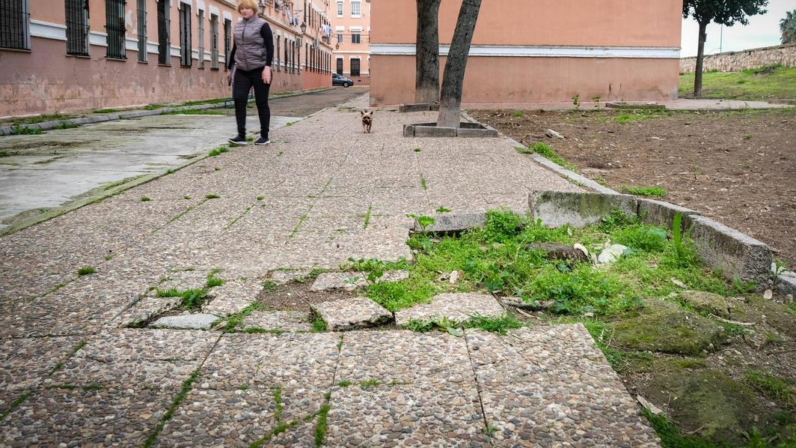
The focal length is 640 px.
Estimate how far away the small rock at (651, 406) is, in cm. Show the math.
Edges: (636, 397), (662, 415)
Actual size ~ 10.2 cm
Size in the image = sqrt((662 - 636)**2 + (415 - 397)**2) = 32 px
Depth = focal length * actual size / size in the image = 640 * 10.2 / 32 = 204.0 cm
